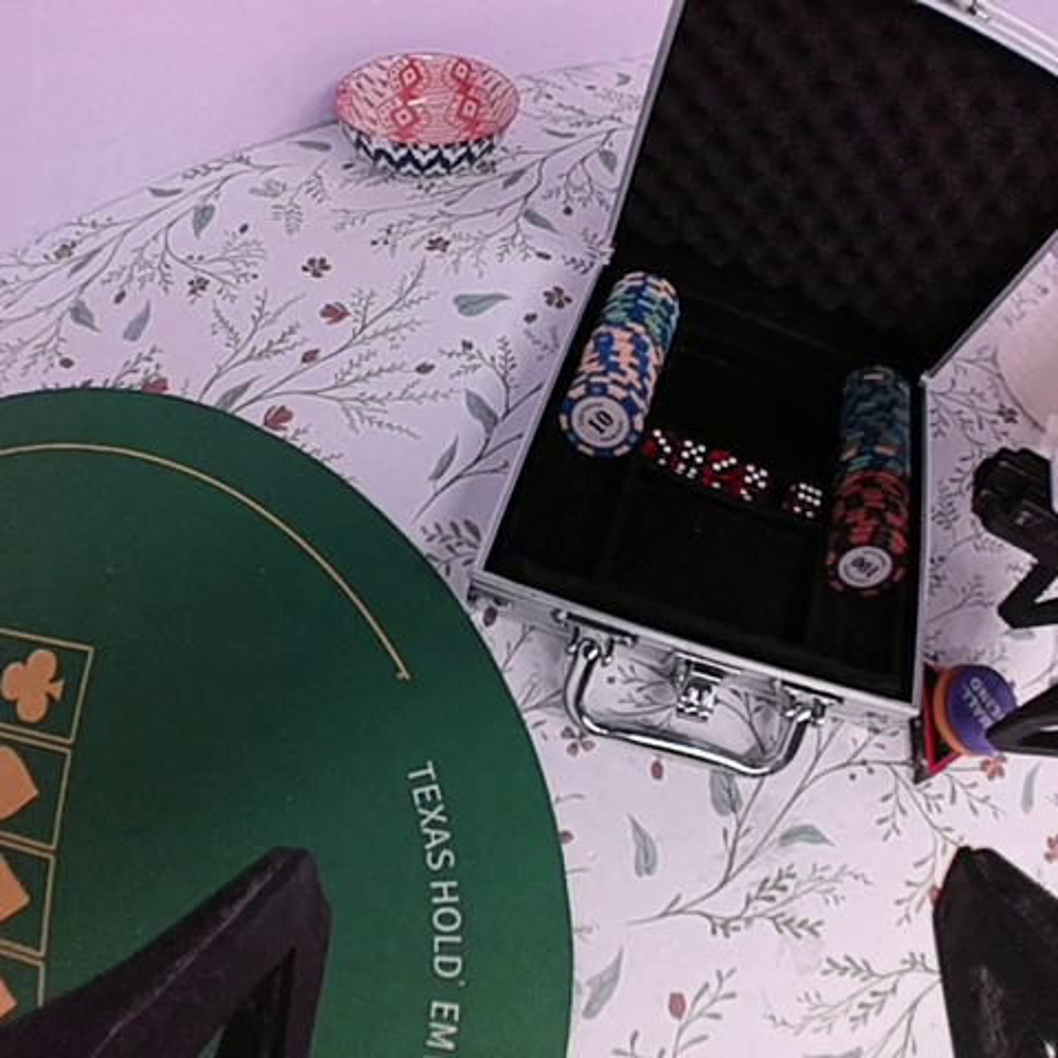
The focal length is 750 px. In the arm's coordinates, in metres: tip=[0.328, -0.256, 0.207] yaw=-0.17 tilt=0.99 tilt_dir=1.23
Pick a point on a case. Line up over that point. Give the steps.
Case: pixel (858, 166)
Going straight down, the gripper lands at: (500, 905)
Error right in the image ≈ 0.126 m
Error up in the image ≈ 0.302 m
Image right, in the arm's axes = (cos(yaw), sin(yaw)) = (cos(-0.17), sin(-0.17)) = (0.986, -0.169)
Image up, in the arm's axes = (-sin(yaw), cos(yaw)) = (0.169, 0.986)
Move = error right × image right + error up × image up = 0.126 × (0.986, -0.169) + 0.302 × (0.169, 0.986) = (0.175, 0.276) m
Target = tip + move = (0.328, -0.256) + (0.175, 0.276) = (0.503, 0.020) m
Distance to move = √(0.175² + 0.276²) = 0.327 m
Lined up to begin with (within 0.02 m)? 0.327 ≥ 0.02, so no
